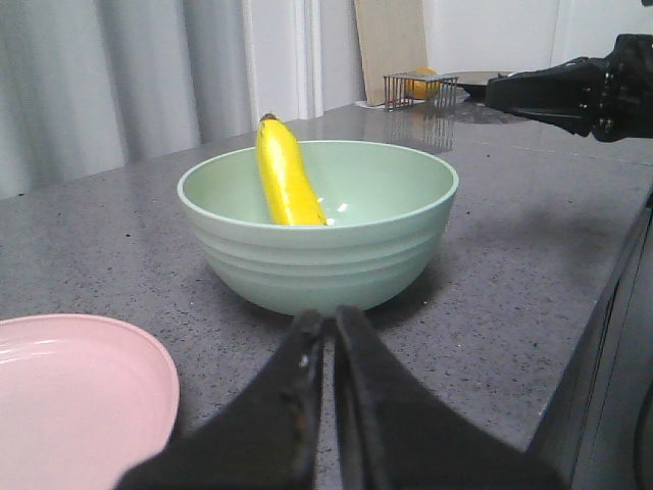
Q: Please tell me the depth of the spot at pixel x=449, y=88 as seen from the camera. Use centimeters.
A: The spot at pixel x=449, y=88 sits 108.4 cm from the camera.
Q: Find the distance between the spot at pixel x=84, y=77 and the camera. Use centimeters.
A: The distance from the camera to the spot at pixel x=84, y=77 is 68.3 cm.
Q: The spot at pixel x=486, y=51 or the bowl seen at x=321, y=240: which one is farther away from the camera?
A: Comparing the bowl seen at x=321, y=240 and the spot at pixel x=486, y=51, the more distant object is the spot at pixel x=486, y=51.
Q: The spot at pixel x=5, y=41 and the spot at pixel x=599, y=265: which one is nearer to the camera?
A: When the spot at pixel x=5, y=41 and the spot at pixel x=599, y=265 are compared by distance to the camera, the closer is the spot at pixel x=599, y=265.
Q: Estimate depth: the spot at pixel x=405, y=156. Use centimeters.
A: From the viewpoint of this photo, the spot at pixel x=405, y=156 is 42.0 cm away.
